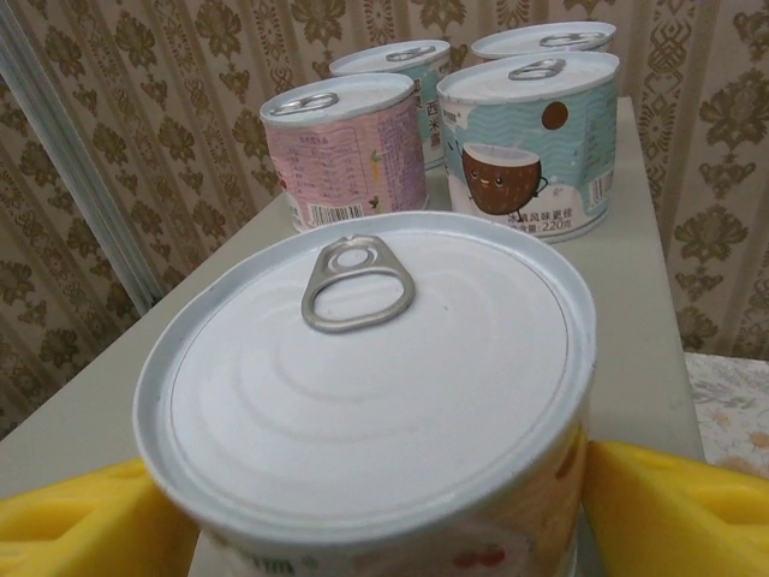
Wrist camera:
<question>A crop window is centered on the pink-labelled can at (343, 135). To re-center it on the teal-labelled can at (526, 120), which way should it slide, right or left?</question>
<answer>Right.</answer>
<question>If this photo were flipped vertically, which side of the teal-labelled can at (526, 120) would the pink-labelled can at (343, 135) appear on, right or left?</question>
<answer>Left.</answer>
